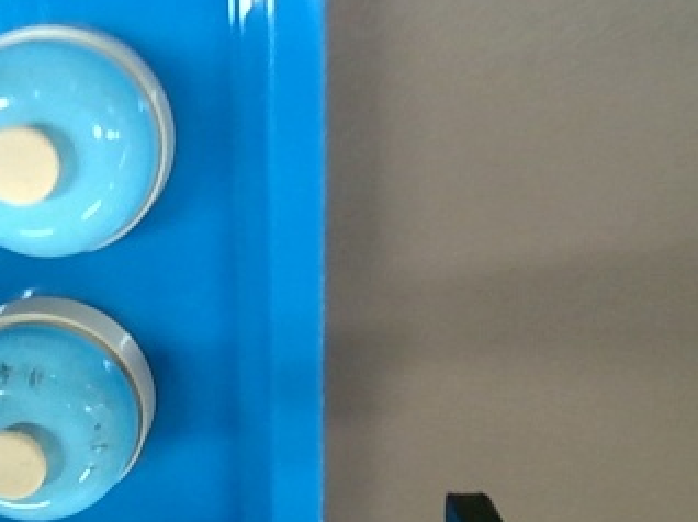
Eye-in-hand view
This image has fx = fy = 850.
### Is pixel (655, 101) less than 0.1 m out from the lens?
no

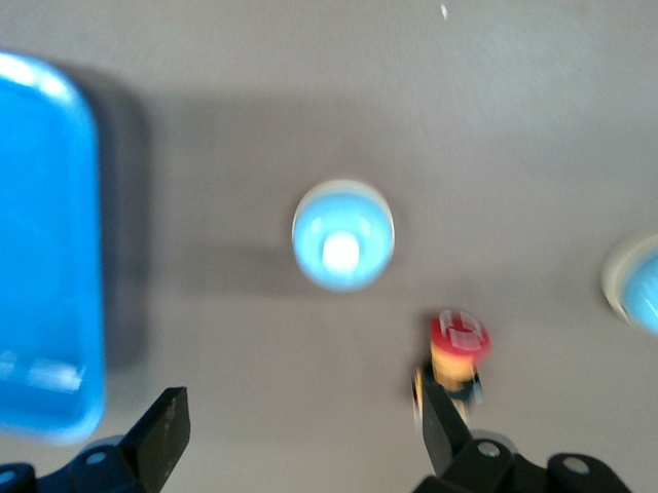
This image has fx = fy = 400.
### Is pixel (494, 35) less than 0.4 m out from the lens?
yes

